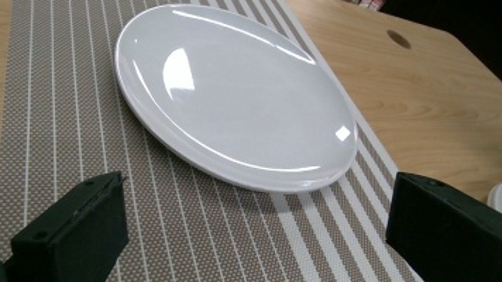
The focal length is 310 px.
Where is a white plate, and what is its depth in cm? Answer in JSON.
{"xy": [230, 95], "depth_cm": 25.2}
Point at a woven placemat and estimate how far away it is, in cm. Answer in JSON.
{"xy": [247, 264], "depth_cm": 17.2}
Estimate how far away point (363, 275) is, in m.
0.20
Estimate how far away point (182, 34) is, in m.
0.26
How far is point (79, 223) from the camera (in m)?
0.07
